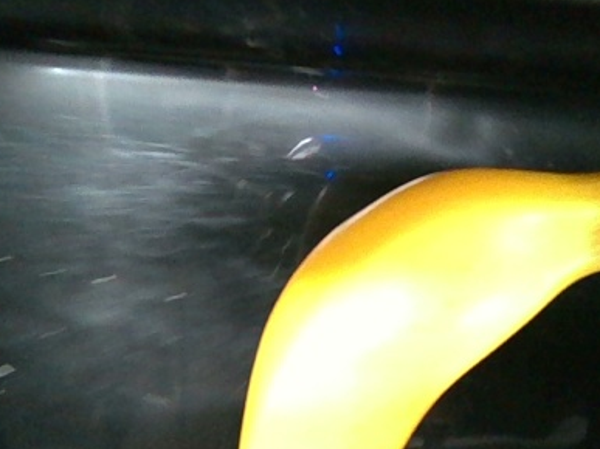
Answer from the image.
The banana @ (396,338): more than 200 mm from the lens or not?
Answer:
nope
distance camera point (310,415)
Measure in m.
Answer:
Point (310,415) sits about 0.112 m away.
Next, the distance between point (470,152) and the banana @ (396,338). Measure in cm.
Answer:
Approximately 8.7 cm.
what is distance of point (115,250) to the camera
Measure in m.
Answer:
0.190 m from the camera.
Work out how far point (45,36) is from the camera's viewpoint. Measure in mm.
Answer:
Roughly 176 mm from the viewpoint.
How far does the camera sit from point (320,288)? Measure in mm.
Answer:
The camera is 114 mm from point (320,288).
